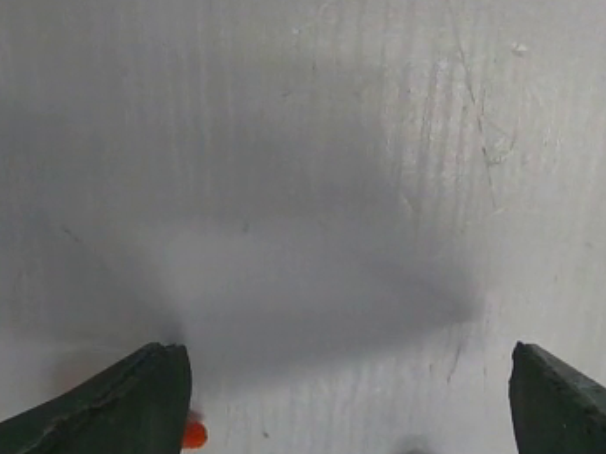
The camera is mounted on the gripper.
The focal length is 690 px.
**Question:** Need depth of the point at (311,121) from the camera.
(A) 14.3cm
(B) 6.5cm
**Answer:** (A)

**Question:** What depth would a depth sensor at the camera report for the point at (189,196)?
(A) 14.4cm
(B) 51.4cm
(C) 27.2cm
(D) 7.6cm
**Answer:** (A)

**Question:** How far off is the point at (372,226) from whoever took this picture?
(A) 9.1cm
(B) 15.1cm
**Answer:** (B)

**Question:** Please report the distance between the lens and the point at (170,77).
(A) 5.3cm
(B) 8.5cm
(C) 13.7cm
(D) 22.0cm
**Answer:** (C)

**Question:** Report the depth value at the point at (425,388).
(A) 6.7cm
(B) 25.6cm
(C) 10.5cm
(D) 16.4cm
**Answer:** (D)

